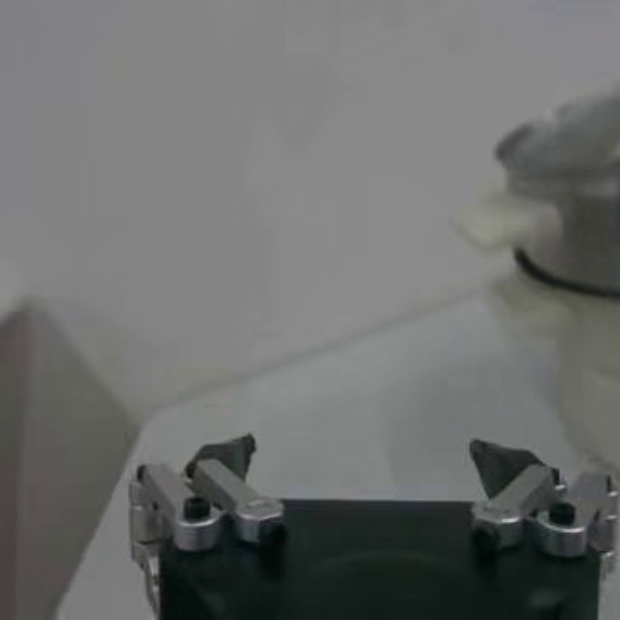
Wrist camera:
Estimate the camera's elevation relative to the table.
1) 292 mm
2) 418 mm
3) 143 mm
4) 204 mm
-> 1)
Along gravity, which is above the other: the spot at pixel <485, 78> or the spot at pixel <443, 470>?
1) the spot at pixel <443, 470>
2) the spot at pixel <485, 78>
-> 2)
